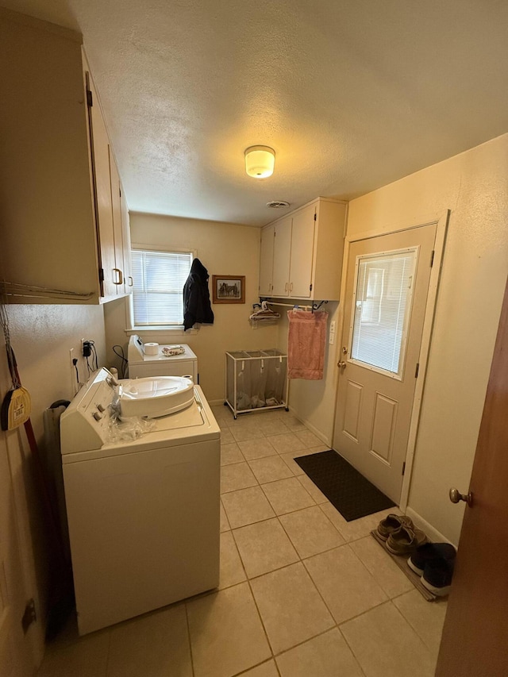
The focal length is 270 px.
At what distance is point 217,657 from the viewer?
1170 millimetres

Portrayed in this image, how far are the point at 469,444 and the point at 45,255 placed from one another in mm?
2213

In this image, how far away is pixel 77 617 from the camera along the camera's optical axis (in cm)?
121

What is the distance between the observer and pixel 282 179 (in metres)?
1.98

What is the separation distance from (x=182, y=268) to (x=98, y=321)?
1209mm

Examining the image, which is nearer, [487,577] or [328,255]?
[487,577]

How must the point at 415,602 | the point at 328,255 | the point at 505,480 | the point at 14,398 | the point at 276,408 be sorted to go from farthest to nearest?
the point at 276,408, the point at 328,255, the point at 415,602, the point at 14,398, the point at 505,480

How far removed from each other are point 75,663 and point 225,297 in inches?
121

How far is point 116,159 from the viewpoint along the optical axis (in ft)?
5.63

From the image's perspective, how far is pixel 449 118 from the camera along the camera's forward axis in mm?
1246

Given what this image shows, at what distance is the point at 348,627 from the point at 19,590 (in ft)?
4.71

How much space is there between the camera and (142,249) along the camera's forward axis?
3.12m

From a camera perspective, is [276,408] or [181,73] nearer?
[181,73]

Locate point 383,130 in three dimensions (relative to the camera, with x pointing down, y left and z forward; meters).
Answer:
(-1.05, -0.66, 1.36)

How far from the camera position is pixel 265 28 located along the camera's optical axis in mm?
855

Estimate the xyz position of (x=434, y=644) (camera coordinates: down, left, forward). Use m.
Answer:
(1.41, -0.83, 1.24)

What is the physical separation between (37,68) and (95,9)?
25cm

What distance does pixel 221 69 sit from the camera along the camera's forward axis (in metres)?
1.02

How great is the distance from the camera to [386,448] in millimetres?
2115

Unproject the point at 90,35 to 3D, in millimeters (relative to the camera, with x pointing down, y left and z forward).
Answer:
(-999, 540, 886)

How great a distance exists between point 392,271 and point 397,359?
662mm

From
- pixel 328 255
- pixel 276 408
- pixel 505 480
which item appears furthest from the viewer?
pixel 276 408

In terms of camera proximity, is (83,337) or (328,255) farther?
(328,255)
